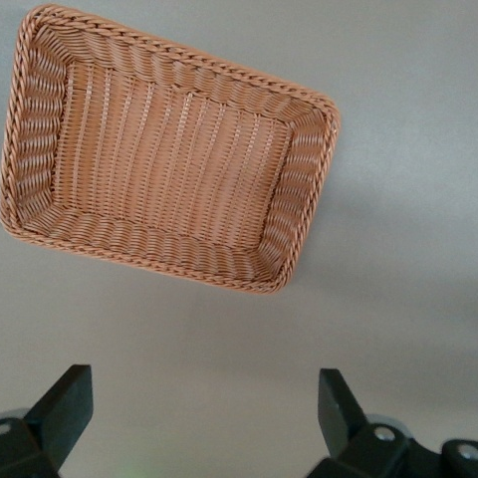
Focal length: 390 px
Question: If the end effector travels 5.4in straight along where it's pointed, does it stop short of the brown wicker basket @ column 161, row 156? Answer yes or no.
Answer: yes

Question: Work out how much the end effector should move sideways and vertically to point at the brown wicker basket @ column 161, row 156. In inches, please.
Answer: Move 2.9in to the left and 5.5in up.

